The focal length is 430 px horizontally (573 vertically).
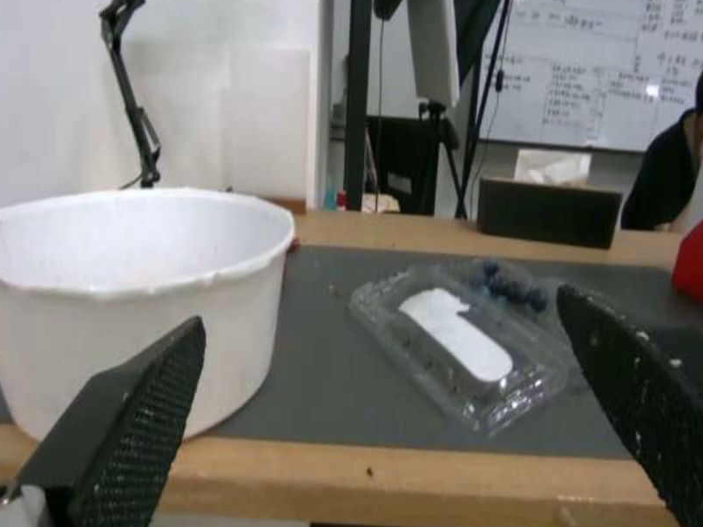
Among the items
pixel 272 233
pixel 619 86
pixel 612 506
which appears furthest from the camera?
pixel 619 86

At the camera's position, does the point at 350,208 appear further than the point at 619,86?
No

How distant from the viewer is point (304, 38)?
817mm

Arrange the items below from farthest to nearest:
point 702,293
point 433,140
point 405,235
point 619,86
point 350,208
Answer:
1. point 619,86
2. point 433,140
3. point 350,208
4. point 405,235
5. point 702,293

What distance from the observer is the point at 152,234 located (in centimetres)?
40.8

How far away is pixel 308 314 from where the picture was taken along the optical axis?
44.2 centimetres

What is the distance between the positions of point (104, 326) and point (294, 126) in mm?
631

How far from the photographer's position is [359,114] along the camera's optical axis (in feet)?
3.22

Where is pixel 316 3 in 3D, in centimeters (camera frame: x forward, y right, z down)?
(80.4, -6.6, -36.9)

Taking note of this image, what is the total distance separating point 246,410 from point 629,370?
257 mm

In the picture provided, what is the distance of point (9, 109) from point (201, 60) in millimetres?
399

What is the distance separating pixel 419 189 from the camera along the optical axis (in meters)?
2.33

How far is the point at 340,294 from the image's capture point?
494mm

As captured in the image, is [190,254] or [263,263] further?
[190,254]

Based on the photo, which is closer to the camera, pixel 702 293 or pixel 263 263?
pixel 263 263

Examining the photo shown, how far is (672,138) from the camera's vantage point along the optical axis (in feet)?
5.89

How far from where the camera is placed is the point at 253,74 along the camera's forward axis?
0.79 m

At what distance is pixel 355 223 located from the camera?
2.600ft

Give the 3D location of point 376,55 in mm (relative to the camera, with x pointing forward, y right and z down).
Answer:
(2657, 156, -972)

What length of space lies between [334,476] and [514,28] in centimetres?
262.1

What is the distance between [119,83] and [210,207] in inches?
18.56

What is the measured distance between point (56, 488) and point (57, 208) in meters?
0.36

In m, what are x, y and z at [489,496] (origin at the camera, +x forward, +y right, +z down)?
(0.248, 0.081, 0.104)
